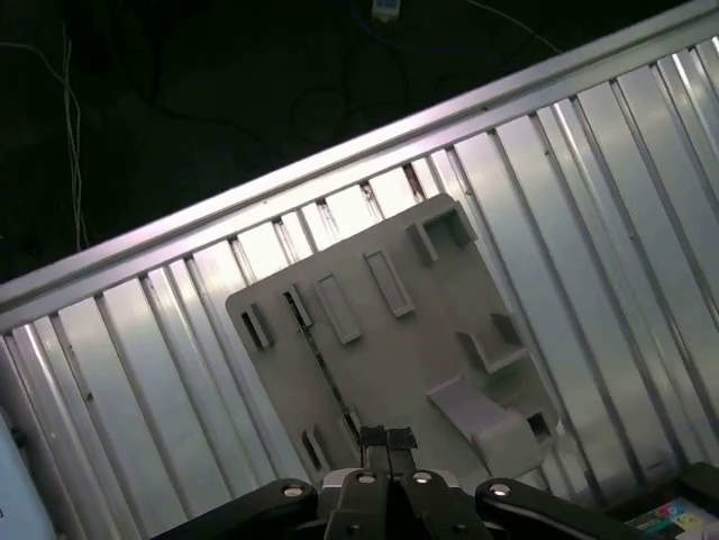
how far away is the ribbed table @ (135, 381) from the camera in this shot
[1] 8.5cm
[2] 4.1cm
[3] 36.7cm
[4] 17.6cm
3
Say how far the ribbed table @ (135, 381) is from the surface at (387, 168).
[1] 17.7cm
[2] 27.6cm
2
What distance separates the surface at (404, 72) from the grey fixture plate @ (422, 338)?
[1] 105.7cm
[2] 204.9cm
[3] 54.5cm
1
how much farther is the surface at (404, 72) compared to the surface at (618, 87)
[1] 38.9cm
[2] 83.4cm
2
